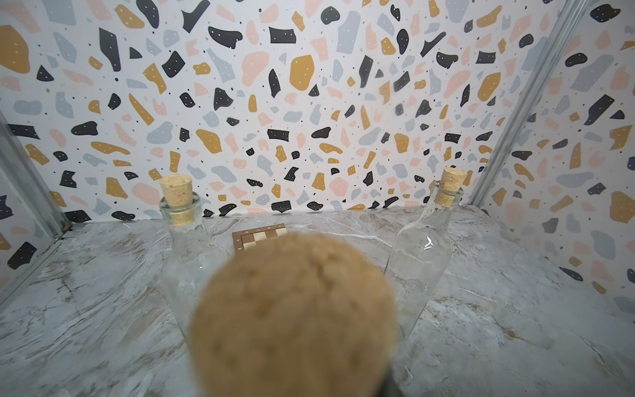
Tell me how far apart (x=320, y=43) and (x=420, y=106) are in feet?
0.983

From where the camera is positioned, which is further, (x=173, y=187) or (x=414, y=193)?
(x=414, y=193)

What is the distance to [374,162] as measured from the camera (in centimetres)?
63.7

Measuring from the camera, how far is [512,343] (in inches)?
14.87

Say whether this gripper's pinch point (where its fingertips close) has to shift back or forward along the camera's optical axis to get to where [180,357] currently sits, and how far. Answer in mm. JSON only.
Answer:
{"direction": "forward", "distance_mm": 224}

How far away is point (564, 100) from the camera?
21.85 inches

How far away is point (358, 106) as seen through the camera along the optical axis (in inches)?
21.56

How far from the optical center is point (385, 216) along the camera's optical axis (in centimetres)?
65.2

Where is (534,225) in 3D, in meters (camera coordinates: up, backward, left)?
(-0.049, -0.621, -0.619)

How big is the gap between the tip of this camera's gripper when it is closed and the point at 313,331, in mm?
35

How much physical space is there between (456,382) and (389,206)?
0.472m

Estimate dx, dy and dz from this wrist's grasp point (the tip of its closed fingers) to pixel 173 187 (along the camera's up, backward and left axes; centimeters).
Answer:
(6.4, -7.2, 10.6)

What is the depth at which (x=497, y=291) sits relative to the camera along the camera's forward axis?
46.3 cm

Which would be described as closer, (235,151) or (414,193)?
(235,151)

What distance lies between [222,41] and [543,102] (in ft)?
2.660

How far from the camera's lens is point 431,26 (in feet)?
1.607

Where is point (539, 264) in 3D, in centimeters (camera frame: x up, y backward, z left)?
(-13.2, -53.9, -55.0)

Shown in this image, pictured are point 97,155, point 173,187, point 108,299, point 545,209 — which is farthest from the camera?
point 545,209

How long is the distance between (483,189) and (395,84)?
18.73 inches

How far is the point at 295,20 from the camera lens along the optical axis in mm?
437

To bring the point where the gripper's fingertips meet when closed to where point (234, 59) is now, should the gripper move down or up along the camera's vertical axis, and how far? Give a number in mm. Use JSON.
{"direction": "up", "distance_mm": 329}

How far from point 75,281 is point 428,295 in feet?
1.955

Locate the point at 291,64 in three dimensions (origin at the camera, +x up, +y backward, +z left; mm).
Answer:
(284, -473, 48)

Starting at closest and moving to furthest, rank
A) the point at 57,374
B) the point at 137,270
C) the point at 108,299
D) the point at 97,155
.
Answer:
1. the point at 57,374
2. the point at 108,299
3. the point at 137,270
4. the point at 97,155

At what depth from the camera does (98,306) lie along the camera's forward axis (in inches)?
14.45

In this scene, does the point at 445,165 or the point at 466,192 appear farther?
the point at 466,192

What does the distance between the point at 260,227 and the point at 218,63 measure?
12.93 inches
